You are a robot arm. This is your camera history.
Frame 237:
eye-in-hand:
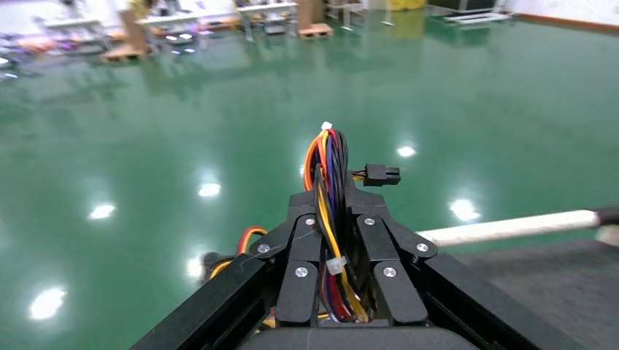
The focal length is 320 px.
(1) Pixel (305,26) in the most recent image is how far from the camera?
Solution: 7.18 meters
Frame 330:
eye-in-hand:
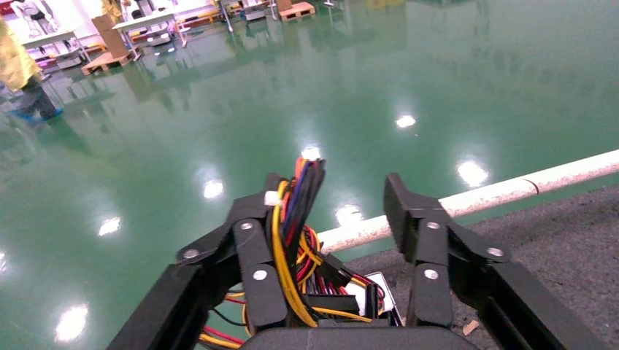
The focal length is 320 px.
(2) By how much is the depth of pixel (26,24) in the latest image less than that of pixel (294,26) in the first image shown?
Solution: 1.67 meters
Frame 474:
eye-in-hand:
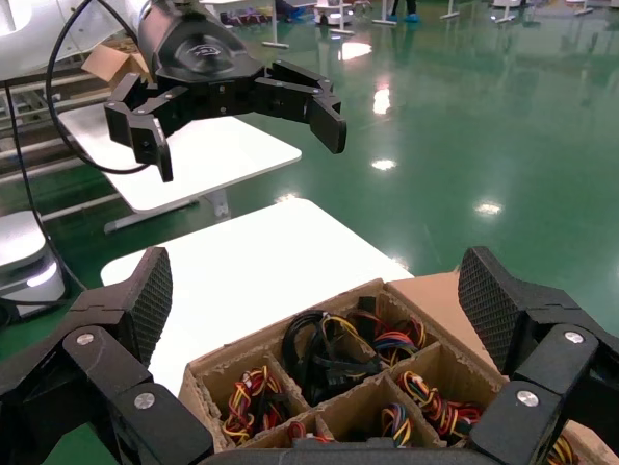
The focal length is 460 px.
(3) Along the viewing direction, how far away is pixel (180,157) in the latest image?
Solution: 1.48 meters
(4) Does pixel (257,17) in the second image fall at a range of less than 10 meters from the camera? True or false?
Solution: true
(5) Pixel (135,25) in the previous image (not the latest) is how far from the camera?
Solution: 5.96 meters
